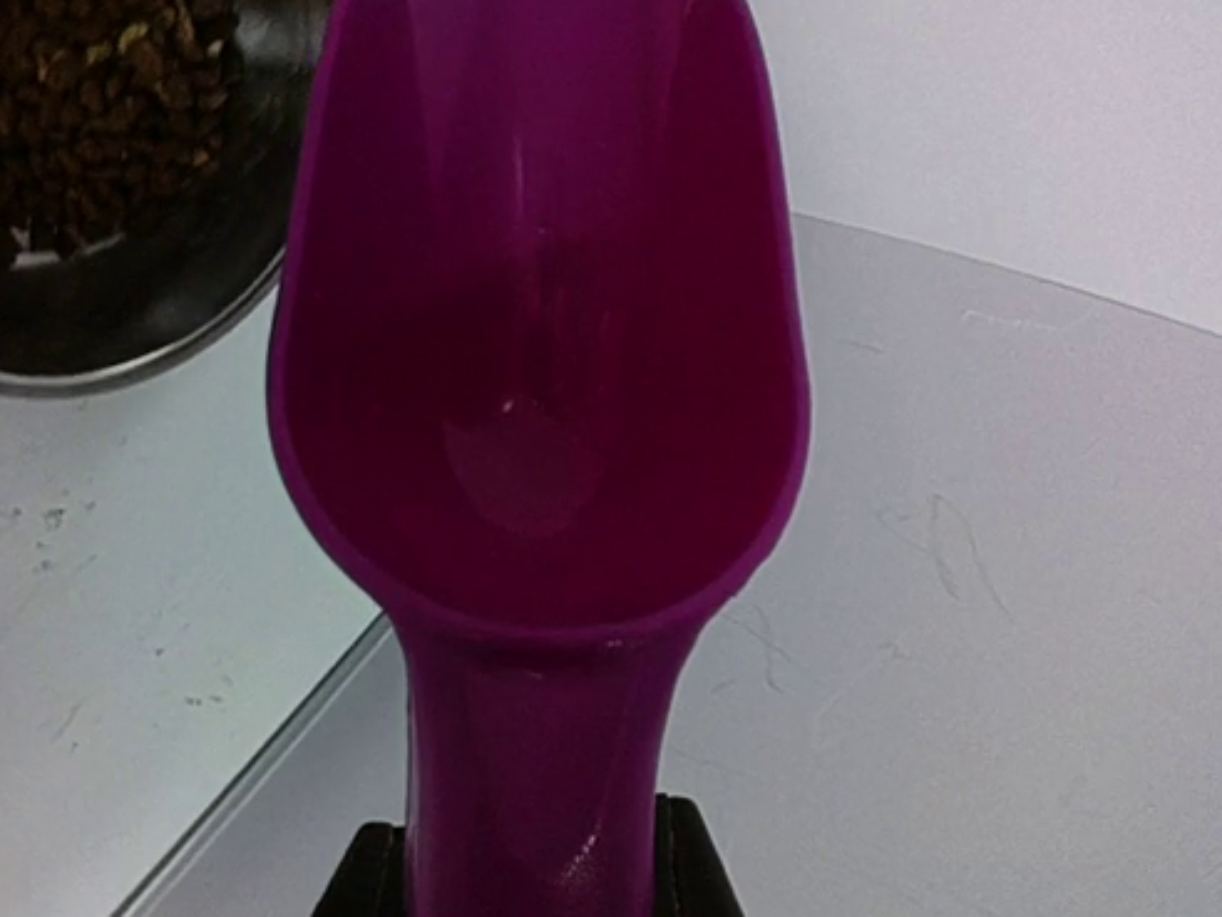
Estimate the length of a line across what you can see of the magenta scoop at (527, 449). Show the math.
Physical size ~ 5.3 cm
Endpoints: (276, 449), (805, 449)
Apparent size = 805 - 276 = 529 px
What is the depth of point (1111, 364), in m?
0.393
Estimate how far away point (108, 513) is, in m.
0.261
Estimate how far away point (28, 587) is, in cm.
24.4
